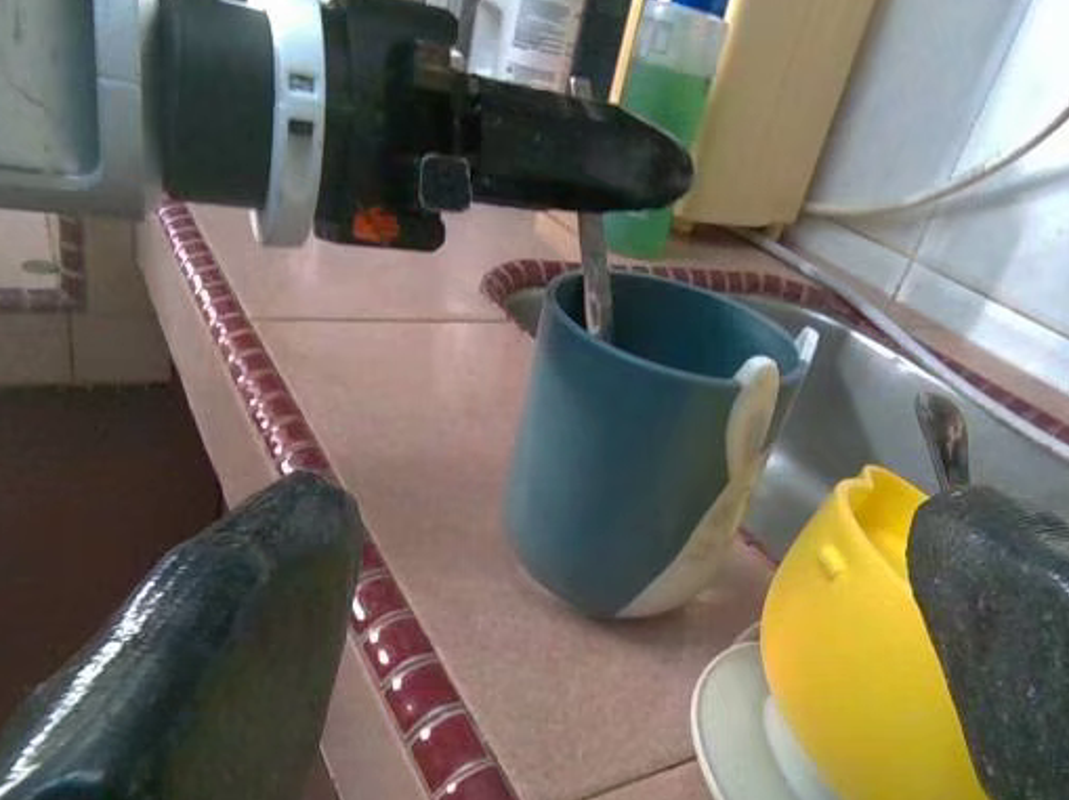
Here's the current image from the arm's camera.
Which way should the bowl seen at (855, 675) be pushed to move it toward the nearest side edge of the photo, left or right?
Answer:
right
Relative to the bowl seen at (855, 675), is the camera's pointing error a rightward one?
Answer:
no
